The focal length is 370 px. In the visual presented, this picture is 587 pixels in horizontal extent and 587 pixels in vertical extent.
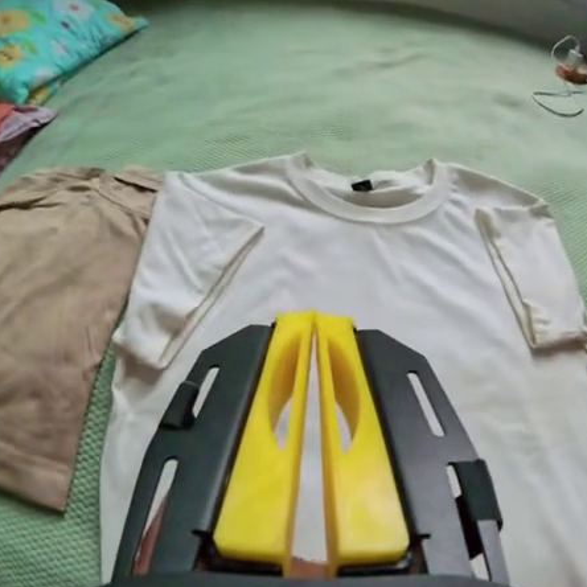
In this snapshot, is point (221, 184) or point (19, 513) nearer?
point (19, 513)

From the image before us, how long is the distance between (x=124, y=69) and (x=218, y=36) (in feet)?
0.964

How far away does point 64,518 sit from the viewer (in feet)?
0.953

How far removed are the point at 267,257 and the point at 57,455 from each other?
321mm

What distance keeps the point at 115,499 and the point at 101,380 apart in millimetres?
125

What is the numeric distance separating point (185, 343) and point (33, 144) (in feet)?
2.068

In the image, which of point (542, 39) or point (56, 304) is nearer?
point (56, 304)

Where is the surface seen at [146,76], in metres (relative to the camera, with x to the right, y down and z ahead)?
(-0.361, -0.536, 0.796)

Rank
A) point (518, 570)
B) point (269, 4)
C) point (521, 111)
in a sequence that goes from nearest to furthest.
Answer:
point (518, 570)
point (521, 111)
point (269, 4)

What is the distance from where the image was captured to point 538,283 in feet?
1.369

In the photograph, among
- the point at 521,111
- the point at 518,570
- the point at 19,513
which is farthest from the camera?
the point at 521,111

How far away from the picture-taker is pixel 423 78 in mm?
804

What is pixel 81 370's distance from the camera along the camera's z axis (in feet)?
1.147

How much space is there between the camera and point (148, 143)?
607 mm

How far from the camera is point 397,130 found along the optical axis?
24.50 inches

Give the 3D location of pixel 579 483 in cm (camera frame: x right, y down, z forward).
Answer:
(30.0, 19.1, 28.2)

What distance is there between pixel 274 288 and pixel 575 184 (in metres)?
0.600

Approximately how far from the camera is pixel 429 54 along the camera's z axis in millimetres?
924

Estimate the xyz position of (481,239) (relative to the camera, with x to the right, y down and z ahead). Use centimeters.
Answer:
(25.4, -7.8, 46.6)

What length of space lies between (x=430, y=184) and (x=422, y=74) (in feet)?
1.703

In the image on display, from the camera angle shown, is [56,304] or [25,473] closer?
[25,473]

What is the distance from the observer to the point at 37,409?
32.2 cm

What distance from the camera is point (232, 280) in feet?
1.398
